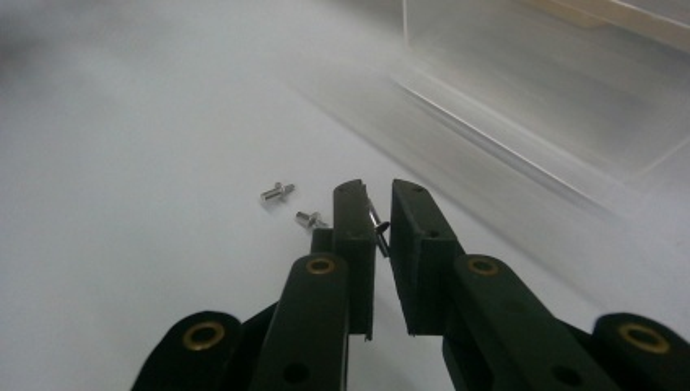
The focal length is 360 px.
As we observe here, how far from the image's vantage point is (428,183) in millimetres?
165

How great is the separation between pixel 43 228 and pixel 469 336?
0.705ft

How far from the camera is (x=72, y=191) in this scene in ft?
0.63

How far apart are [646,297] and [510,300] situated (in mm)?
111

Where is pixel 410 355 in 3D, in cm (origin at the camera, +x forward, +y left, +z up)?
(13.3, -2.5, -6.1)

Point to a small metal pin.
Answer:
(376,225)

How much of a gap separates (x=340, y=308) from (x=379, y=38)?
19.1cm

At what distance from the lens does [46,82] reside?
236 millimetres

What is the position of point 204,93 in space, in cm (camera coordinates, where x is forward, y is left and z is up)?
(21.3, 8.4, 6.1)

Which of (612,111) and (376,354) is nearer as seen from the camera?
(376,354)

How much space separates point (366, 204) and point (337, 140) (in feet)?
0.32

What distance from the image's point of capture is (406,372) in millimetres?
131

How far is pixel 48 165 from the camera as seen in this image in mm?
203

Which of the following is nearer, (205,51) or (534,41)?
(534,41)

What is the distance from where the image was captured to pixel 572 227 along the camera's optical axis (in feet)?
0.48

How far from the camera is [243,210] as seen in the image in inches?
6.77

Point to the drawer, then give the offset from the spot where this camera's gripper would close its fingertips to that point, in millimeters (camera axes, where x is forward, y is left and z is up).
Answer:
[552, 98], offset (64, -96, 55)

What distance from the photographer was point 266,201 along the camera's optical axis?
0.17 m

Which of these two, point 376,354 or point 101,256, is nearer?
point 376,354
